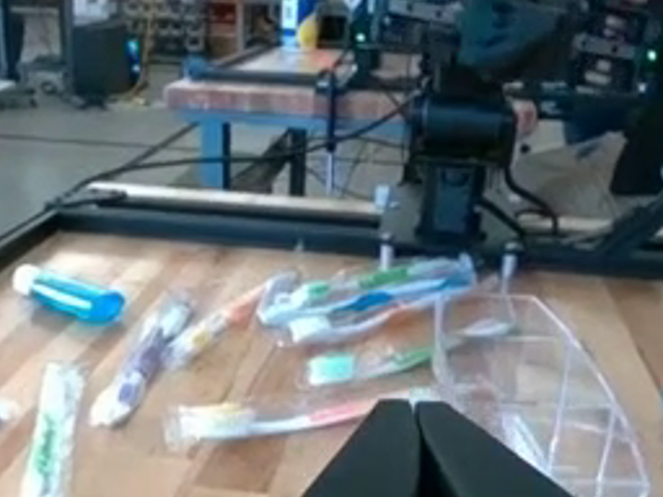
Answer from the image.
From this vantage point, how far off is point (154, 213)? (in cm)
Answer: 70.7 centimetres
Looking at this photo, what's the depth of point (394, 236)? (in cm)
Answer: 67.3 centimetres
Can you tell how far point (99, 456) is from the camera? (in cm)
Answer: 38.0 centimetres
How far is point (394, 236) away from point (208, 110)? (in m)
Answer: 1.054 metres
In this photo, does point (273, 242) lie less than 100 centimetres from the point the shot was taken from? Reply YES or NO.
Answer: YES
